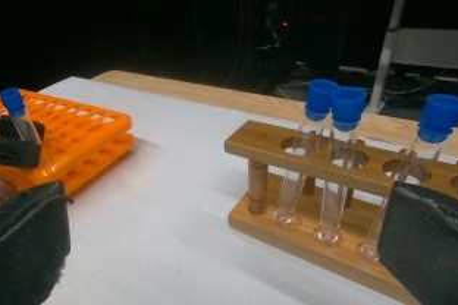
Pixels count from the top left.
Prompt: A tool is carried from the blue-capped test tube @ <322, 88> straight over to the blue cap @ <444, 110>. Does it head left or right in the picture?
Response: right

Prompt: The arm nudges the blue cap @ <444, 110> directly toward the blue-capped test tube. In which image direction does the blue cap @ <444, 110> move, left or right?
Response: left

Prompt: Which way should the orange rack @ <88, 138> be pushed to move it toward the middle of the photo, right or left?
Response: right

